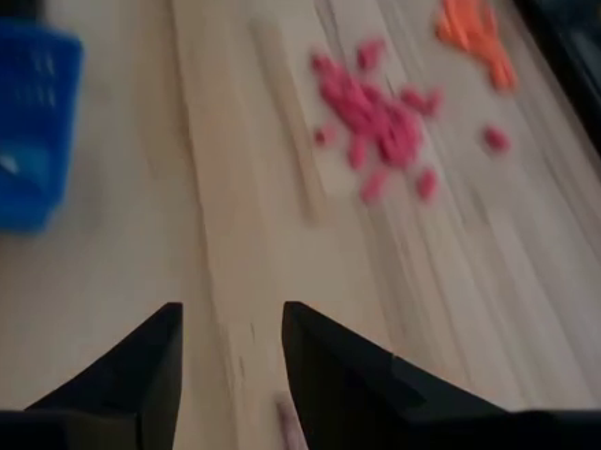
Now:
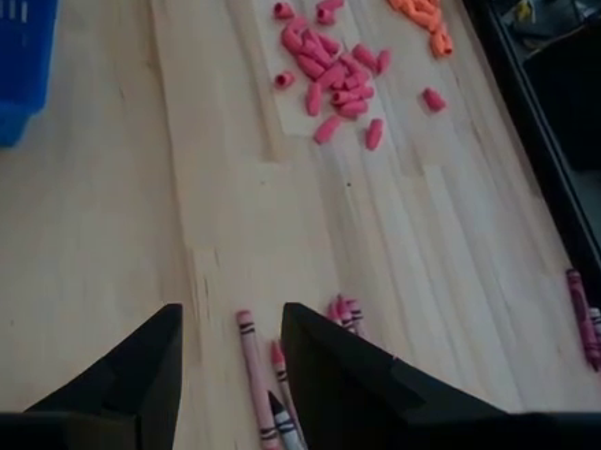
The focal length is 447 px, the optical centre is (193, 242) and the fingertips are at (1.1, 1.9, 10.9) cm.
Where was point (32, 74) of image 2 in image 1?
[56, 159]
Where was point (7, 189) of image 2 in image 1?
[35, 272]
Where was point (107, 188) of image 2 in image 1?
[135, 263]
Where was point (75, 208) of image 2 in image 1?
[103, 287]
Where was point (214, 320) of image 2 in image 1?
[251, 406]
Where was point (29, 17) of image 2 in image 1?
[57, 100]
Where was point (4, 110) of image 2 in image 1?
[28, 201]
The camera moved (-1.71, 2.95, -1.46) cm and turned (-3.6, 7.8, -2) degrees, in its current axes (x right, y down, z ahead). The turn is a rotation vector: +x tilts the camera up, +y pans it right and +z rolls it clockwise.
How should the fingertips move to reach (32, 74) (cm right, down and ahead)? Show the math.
Same point in image 1: (56, 159)
Lens distortion: small
Without the rotation = (56, 159) rotated by (3.6, -7.8, 2) degrees = (-13, 118)
Parallax in x = -13 - 32 = -45 px
Pixels from centre = -13 - 193 = -206 px
Depth = (focal length · move right - pixels from centre · move ahead) / parallax = (447 · (-1.71) - (-206) · (-1.46)) / (-45) = (-764.37 - 300.76) / (-45) = -1065.13 / (-45) = 23.7 cm
Right of the camera ≈ -8.6 cm
Down from the camera ≈ -9.0 cm
Offset = (right, down, depth) - fingertips = (-8.6, -9.0, 23.7) - (1.1, 1.9, 10.9) = (-9.7, -10.9, 12.8) cm
If I closed now, would that point be between the fingertips? no
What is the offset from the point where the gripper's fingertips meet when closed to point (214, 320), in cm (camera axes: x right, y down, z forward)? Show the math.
Same point in image 1: (251, 406)
Lens distortion: small
Without the rotation = (251, 406) rotated by (3.6, -7.8, 2) degrees = (184, 375)
Parallax in y = 375 - 320 = 55 px
Pixels from centre = 375 - 242 = 133 px
Depth = (focal length · move down - pixels from centre · move ahead) / parallax = (447 · 2.95 - 133 · (-1.46)) / 55 = (1318.65 - (-194.18)) / 55 = 1512.83 / 55 = 27.5 cm
Right of the camera = (x - centre x) · depth / focal length = (214 - 193) · 27.5 / 447 = 1.3 cm
Down from the camera = (y - centre y) · depth / focal length = (320 - 242) · 27.5 / 447 = 4.8 cm
Offset = (right, down, depth) - fingertips = (1.3, 4.8, 27.5) - (1.1, 1.9, 10.9) = (0.2, 2.9, 16.6) cm
If I closed now, would that point be between the fingertips? no
